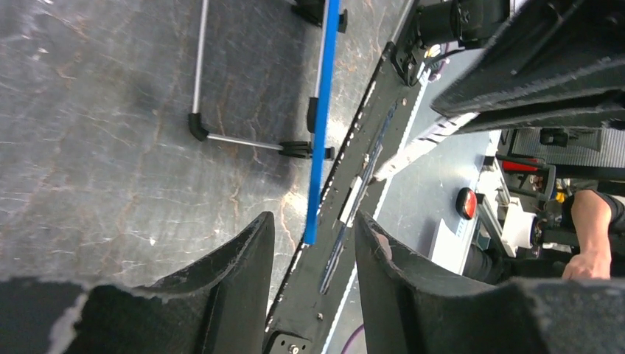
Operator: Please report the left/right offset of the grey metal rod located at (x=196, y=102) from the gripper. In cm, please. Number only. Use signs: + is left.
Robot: 10.2
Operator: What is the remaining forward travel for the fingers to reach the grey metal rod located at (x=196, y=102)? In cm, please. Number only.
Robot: 14.6
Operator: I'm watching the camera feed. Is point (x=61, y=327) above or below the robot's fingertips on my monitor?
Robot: below
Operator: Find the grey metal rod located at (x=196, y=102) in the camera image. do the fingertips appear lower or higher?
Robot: lower
